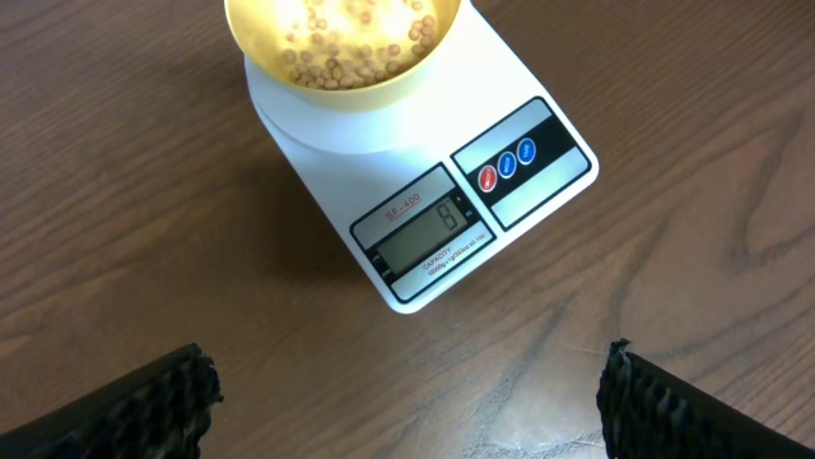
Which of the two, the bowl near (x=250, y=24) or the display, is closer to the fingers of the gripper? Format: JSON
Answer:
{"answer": "display"}
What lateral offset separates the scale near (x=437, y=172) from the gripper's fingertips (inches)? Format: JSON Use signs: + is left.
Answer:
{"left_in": -0.6}
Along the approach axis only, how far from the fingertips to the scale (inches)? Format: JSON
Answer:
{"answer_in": 6.4}
